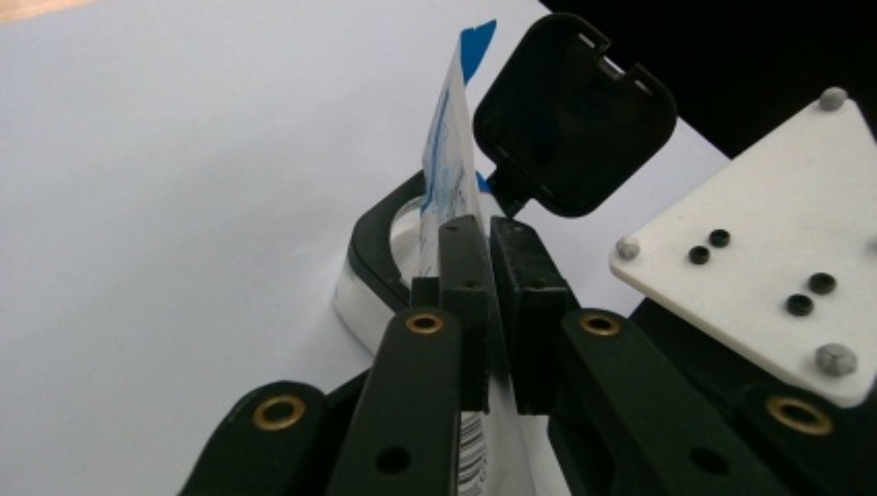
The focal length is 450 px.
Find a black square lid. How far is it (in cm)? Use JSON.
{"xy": [573, 122], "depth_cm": 19.5}
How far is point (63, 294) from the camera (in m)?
0.217
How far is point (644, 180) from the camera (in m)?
0.396
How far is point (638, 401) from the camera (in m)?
0.057
